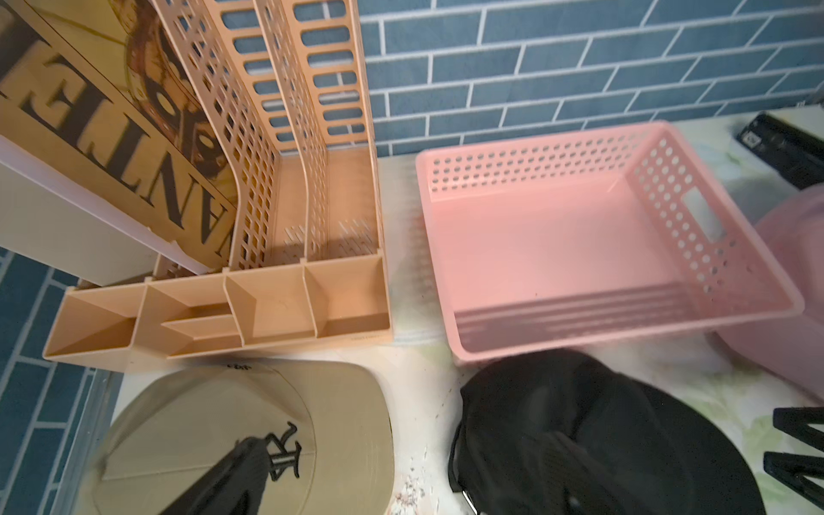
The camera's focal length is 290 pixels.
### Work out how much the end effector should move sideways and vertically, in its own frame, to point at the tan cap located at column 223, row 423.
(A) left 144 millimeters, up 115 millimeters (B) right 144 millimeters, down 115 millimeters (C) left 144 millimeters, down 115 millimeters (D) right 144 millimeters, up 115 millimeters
(C) left 144 millimeters, down 115 millimeters

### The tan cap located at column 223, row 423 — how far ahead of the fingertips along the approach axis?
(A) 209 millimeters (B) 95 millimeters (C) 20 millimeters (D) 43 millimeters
(B) 95 millimeters

